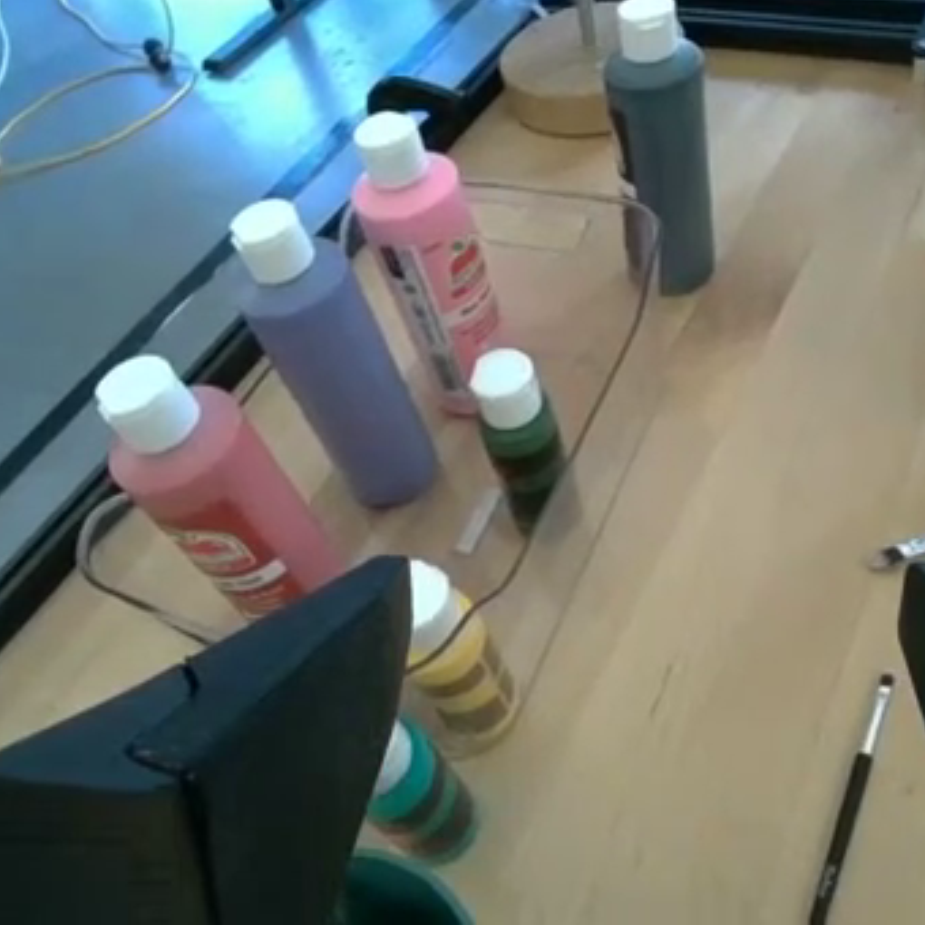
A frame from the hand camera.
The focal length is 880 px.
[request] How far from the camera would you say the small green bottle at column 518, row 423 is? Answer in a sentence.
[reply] From the lens, the small green bottle at column 518, row 423 is about 366 mm away.
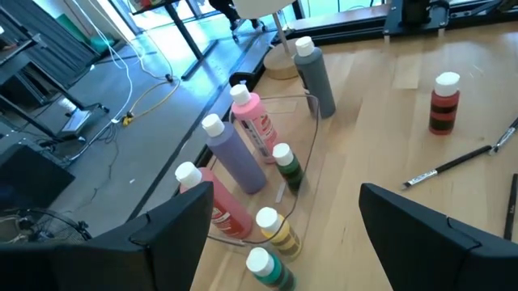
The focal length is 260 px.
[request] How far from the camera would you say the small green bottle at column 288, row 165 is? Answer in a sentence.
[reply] From the lens, the small green bottle at column 288, row 165 is about 382 mm away.
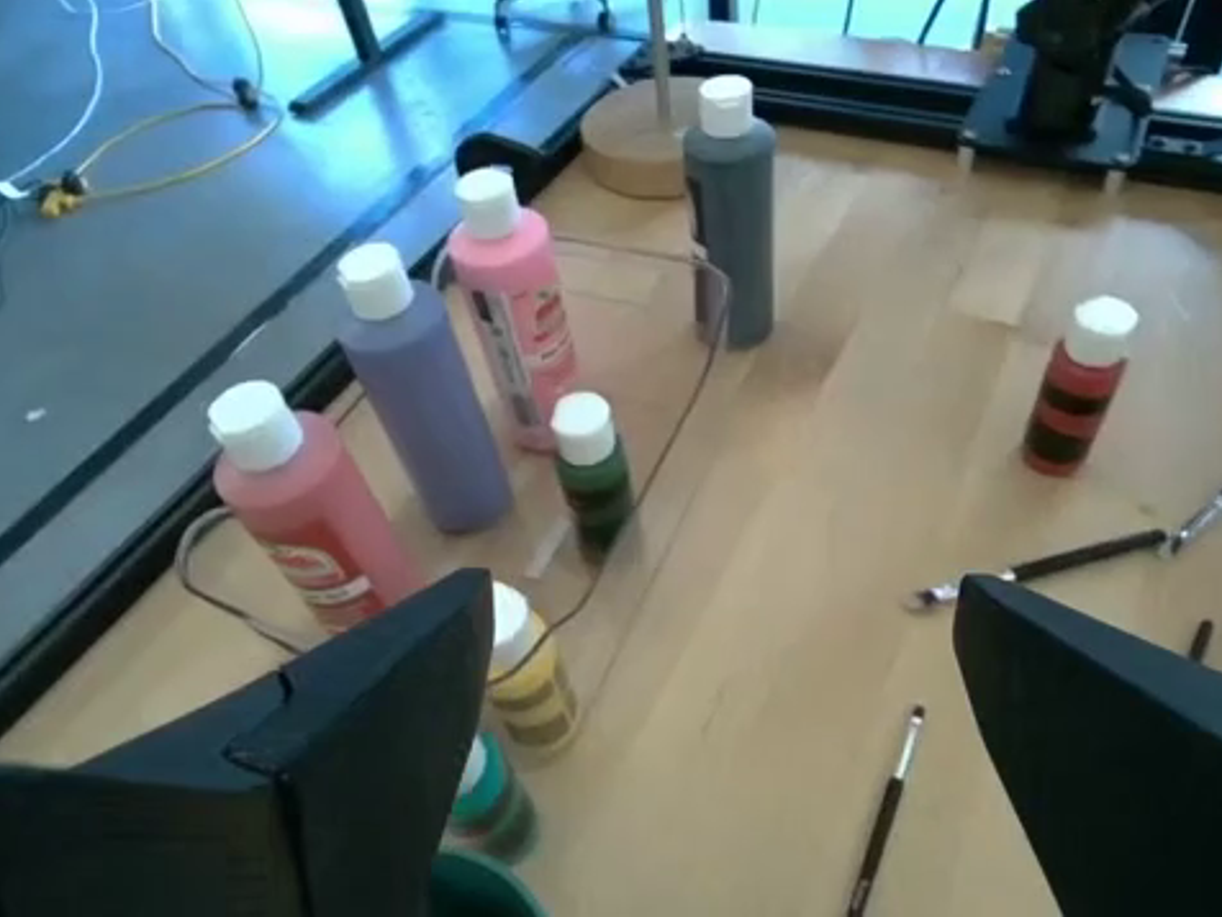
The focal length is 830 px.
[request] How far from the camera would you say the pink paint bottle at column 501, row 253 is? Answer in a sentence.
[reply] From the lens, the pink paint bottle at column 501, row 253 is about 391 mm away.
